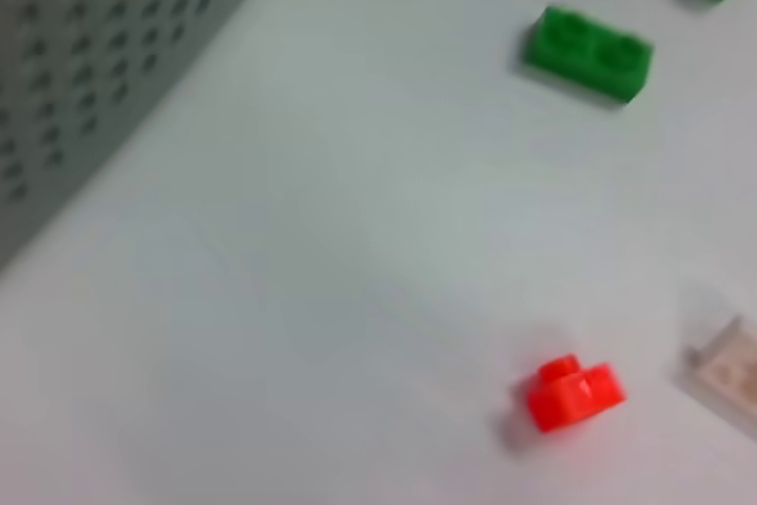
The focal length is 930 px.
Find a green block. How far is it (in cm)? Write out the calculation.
Location: (609, 61)
Edge pixels: (535, 31), (645, 76)
Size in pixels = √((645 − 535)² + (76 − 31)²) = 119 px
Real size ≈ 3.2 cm
Distance from the camera = focal length × real size / size in pixels = 930 × 3.2 / 119 = 25.0 cm
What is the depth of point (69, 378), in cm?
20.7
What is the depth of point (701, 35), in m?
0.28
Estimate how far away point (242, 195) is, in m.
0.23
